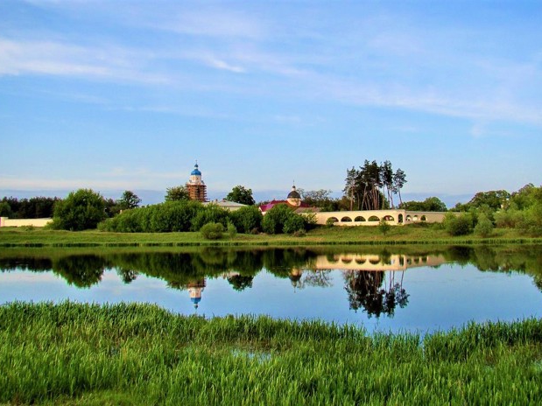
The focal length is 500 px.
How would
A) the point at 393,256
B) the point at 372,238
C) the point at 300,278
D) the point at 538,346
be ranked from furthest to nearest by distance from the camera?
the point at 372,238, the point at 393,256, the point at 300,278, the point at 538,346

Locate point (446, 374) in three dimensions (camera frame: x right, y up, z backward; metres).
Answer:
(2.75, -2.69, -7.92)

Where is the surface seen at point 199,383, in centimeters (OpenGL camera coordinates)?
(-105, -265, -740)

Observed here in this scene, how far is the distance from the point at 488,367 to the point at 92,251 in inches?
1762

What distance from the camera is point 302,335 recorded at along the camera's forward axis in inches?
456

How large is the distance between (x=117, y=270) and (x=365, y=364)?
84.5 ft

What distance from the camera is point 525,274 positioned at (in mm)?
25901

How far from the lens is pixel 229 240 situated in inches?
2363

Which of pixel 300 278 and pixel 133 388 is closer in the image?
pixel 133 388

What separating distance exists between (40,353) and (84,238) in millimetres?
54202

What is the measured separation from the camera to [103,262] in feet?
121

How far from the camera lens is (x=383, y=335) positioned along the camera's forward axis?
1080cm

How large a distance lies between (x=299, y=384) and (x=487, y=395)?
8.36 feet

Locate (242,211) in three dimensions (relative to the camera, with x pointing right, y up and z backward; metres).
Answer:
(-3.99, -1.20, -72.00)

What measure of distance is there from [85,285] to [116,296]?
4.71 meters

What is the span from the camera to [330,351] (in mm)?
9954

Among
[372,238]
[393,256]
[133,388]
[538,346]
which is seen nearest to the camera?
[133,388]

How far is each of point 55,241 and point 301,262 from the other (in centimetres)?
3437

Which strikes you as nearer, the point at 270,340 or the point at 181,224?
the point at 270,340

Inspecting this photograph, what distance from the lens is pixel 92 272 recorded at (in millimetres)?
30725

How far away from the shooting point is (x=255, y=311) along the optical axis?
54.5 feet

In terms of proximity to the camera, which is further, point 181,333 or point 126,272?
point 126,272

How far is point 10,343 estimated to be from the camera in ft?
32.9
